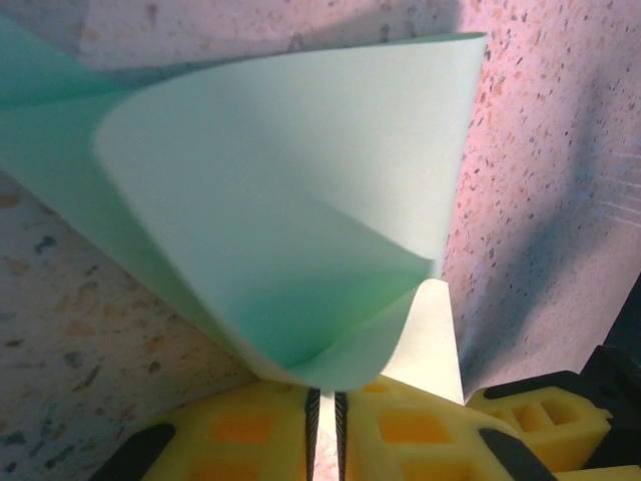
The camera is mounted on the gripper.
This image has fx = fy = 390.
the paper at pixel column 280, row 199 distance from lens: 7 centimetres
the surface at column 597, row 239 distance from lens: 25 centimetres
the surface at column 357, row 436 distance from lens: 6 centimetres
the surface at column 194, row 105 distance from lens: 5 centimetres
the surface at column 293, row 465 distance from lens: 5 centimetres
the surface at column 53, row 187 distance from lens: 4 centimetres
